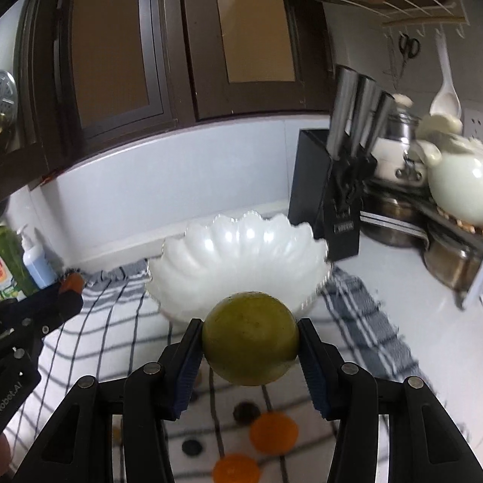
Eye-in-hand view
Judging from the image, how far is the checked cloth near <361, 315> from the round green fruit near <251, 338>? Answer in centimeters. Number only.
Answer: 27.6
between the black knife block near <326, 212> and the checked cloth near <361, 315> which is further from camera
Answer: black knife block
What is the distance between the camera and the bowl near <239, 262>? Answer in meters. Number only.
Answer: 0.435
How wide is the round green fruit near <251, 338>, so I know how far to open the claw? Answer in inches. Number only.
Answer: 1.7
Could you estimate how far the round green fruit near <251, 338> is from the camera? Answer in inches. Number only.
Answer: 3.6
